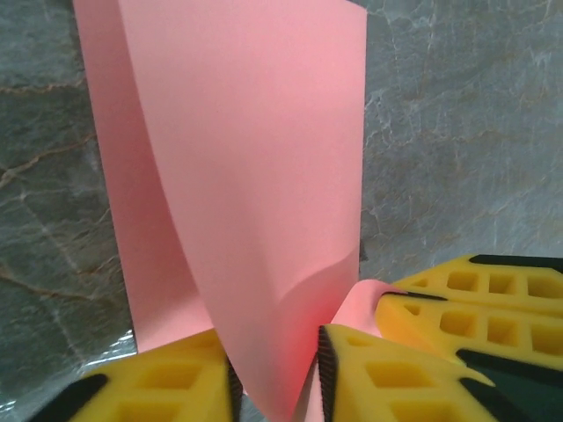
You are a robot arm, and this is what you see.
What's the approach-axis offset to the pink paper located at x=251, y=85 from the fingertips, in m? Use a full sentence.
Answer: In the gripper's forward direction, the gap from the tips to the pink paper located at x=251, y=85 measures 0.042 m.
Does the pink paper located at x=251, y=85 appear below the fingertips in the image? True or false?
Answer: False.
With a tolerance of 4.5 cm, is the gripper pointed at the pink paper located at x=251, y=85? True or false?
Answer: False.
